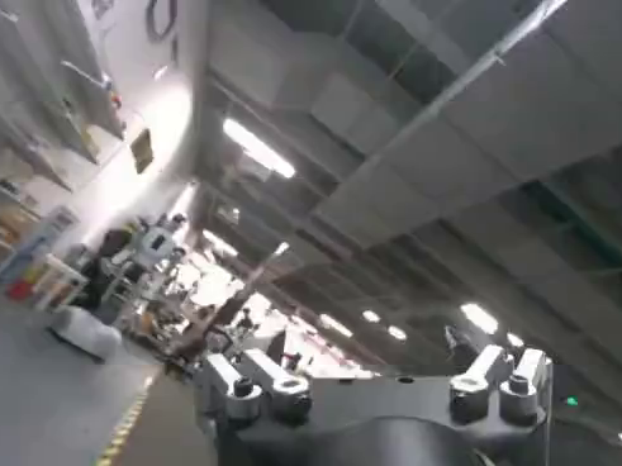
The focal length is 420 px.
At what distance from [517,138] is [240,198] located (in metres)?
6.846

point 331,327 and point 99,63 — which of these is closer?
point 99,63

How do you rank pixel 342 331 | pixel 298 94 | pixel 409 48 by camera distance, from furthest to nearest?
pixel 342 331 > pixel 298 94 > pixel 409 48

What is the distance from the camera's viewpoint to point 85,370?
3.663 metres

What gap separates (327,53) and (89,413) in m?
3.650

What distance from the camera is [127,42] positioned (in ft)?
11.719

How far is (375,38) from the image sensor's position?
380.2 centimetres

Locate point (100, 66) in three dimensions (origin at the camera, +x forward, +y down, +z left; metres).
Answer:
(2.861, -1.078, 1.356)

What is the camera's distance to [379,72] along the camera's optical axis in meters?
4.276

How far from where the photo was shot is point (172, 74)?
4.863m

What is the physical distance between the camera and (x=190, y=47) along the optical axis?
15.827ft

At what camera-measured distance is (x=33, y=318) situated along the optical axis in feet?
14.249

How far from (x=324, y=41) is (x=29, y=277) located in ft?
12.725

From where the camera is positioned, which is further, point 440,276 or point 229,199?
point 229,199

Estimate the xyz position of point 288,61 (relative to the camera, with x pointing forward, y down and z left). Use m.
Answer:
(4.674, -1.879, 0.239)

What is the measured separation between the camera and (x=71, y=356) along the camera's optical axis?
12.634 feet

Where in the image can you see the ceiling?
(471, 138)

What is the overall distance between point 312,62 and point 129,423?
366.1 centimetres
